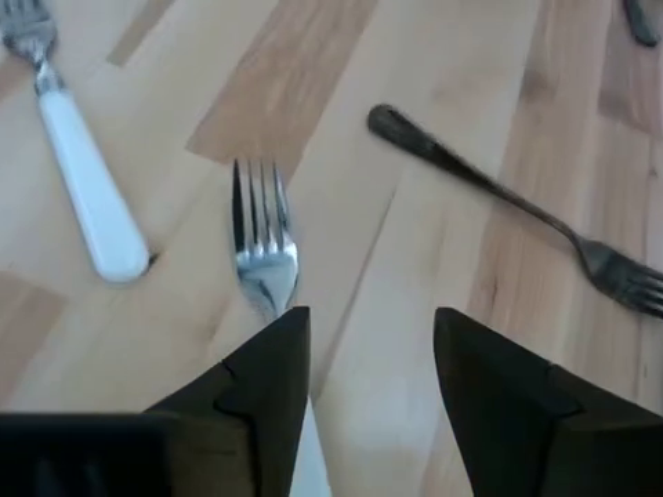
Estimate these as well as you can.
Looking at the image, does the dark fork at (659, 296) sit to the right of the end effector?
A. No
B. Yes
B
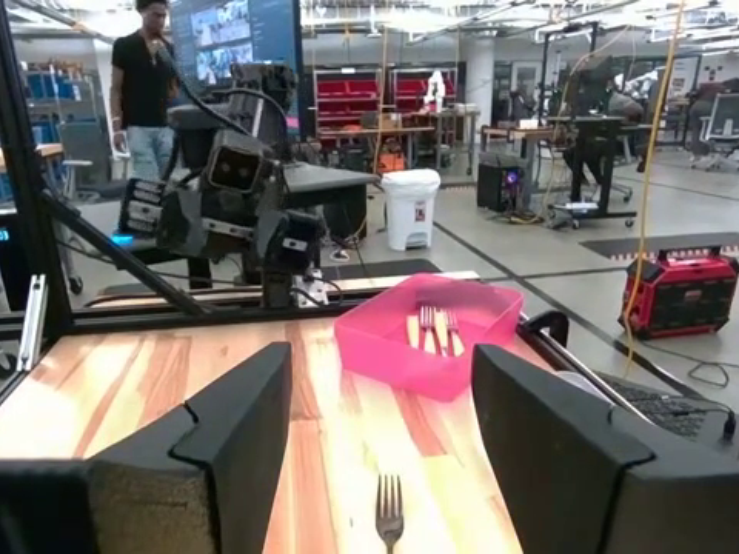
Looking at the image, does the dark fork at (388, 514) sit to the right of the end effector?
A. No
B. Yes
B
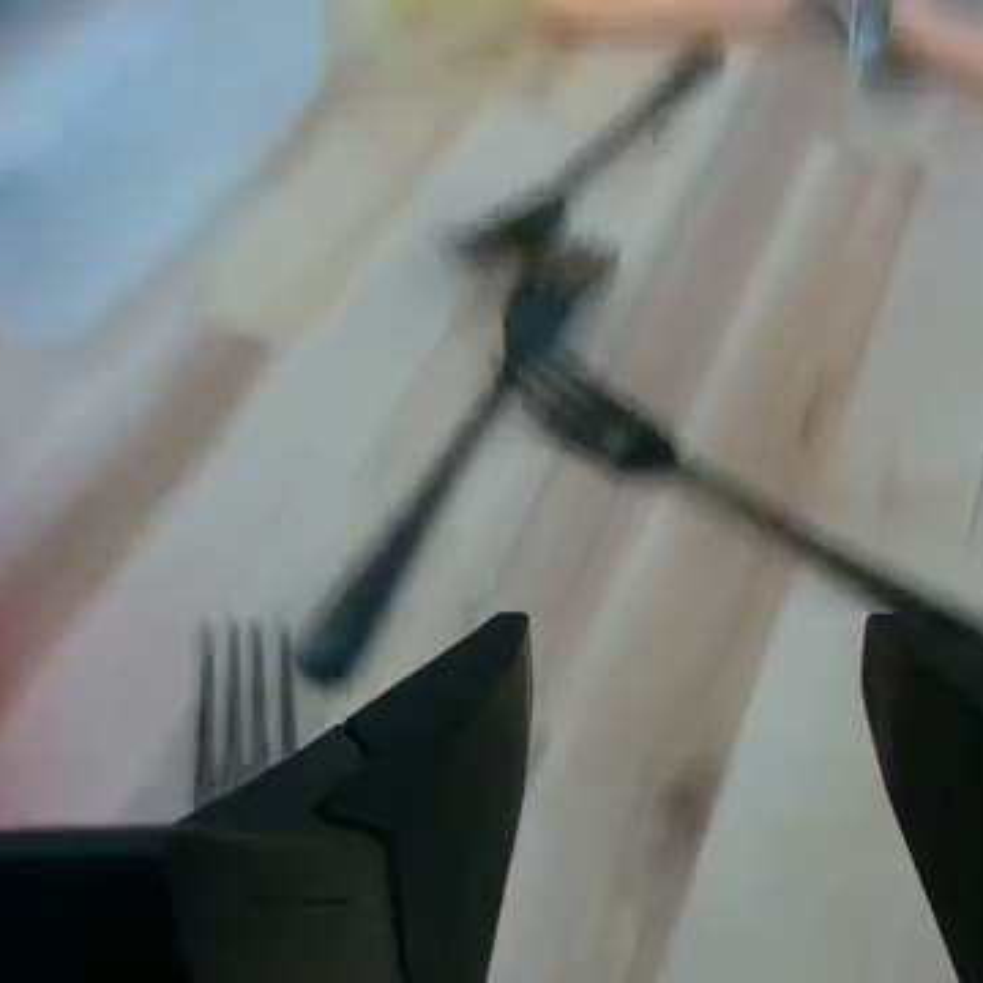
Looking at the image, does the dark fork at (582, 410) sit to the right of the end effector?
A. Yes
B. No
B
